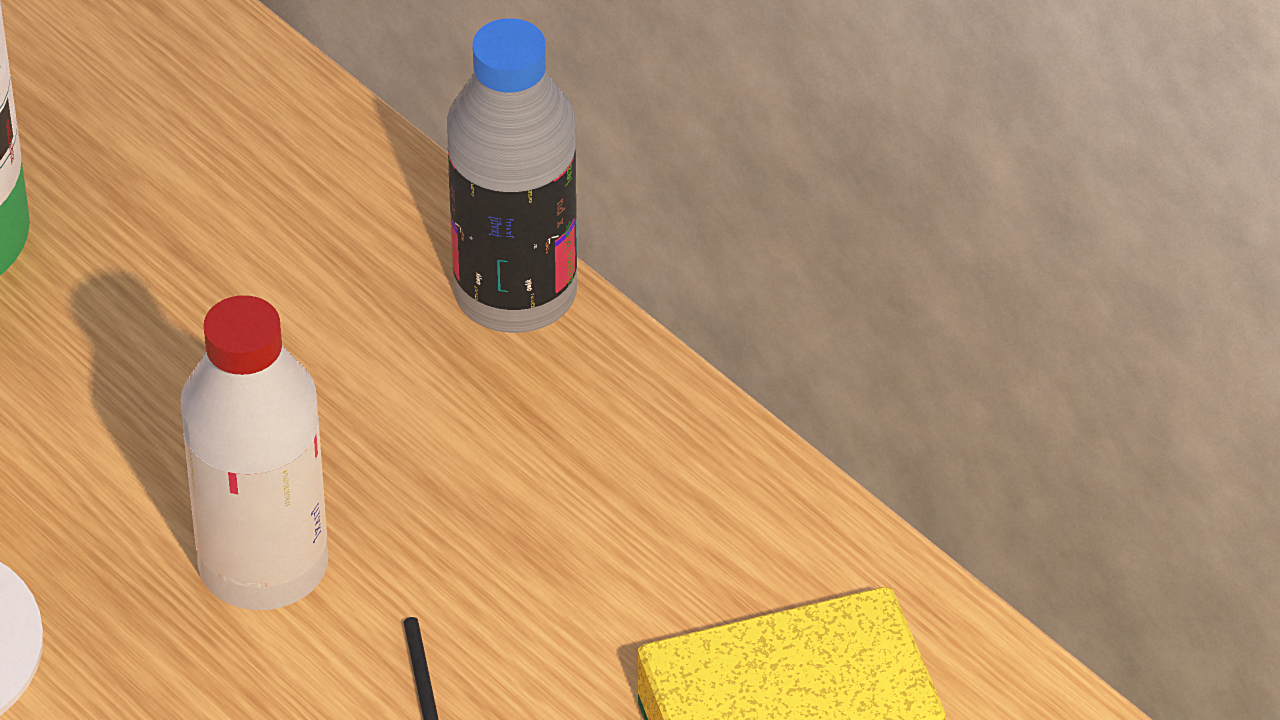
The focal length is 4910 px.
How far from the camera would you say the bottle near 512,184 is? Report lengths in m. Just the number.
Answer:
2.04
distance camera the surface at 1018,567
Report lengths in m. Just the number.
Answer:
2.59
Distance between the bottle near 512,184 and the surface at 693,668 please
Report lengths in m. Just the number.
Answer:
0.23
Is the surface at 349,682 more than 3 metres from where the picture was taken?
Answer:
No.
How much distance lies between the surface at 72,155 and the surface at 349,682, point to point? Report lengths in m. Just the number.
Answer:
0.32
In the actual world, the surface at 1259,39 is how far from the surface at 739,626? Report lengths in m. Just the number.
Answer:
0.40
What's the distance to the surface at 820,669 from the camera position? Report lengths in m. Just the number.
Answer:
1.94
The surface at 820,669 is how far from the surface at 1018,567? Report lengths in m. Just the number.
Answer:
0.65
